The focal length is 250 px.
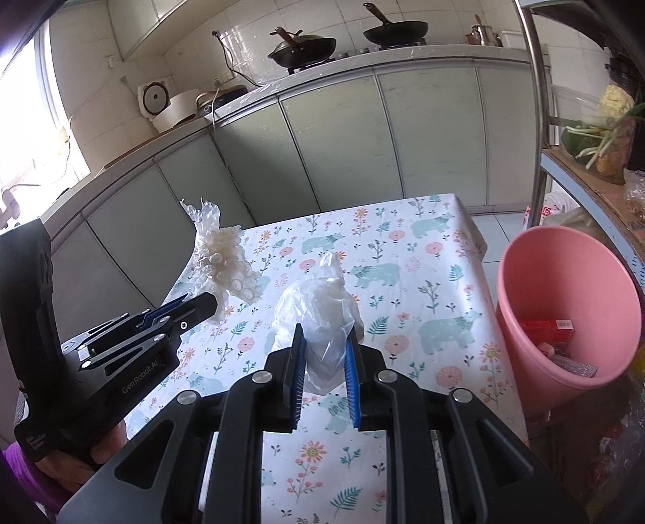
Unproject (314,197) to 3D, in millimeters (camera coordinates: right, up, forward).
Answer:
(-41, 323, 1129)

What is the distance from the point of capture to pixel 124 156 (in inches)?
22.43

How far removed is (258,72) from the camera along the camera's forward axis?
119.6cm

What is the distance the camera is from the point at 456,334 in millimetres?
205

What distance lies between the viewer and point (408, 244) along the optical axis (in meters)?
0.316

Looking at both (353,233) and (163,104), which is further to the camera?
(163,104)

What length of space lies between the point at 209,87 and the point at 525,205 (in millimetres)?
2034

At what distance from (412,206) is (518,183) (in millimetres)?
911

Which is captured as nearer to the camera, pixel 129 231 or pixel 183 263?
pixel 129 231

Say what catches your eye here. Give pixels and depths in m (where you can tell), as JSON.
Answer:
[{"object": "pink bin", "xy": [564, 306]}, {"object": "white crumpled plastic bag", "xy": [322, 310], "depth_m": 0.115}, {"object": "table", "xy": [423, 282], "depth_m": 0.266}, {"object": "rice cooker", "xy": [161, 100], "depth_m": 1.085}]

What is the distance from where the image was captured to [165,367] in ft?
0.312

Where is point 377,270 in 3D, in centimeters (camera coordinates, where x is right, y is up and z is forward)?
(6.7, -0.4, 30.4)

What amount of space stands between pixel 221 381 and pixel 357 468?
0.178 meters

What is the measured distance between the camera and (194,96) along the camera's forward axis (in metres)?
1.009

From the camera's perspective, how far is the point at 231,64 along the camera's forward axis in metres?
1.150

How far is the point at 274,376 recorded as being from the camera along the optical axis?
7.7cm

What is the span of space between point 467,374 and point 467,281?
103mm

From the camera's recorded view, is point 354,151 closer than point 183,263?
No
